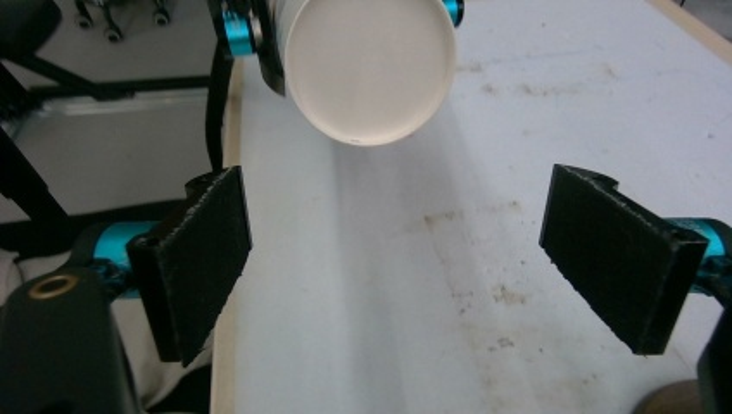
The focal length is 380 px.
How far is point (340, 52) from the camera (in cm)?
11.4
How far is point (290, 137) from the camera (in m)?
0.336
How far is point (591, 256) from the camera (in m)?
0.085
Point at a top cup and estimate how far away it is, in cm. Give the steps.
Position in the image: (366, 49)
Edges: (285, 73), (453, 73)
Apparent span = 453 - 285 = 168 px
Real span ~ 5.3 cm
Distance from the camera = focal length * real span / apparent span = 380 * 5.3 / 168 = 12.0 cm
